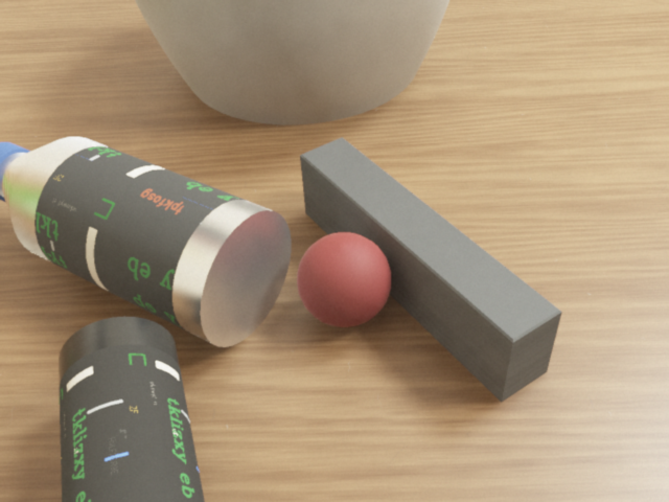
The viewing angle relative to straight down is 47 deg.
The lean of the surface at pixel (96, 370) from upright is 80 deg.
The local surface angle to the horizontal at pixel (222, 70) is 73 deg.
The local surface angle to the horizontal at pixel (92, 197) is 27 deg.
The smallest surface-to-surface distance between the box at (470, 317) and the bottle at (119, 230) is 32 mm.
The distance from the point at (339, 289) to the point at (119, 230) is 97 mm.
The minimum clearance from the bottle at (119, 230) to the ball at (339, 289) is 9 mm.
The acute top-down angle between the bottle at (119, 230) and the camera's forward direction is 55 deg.
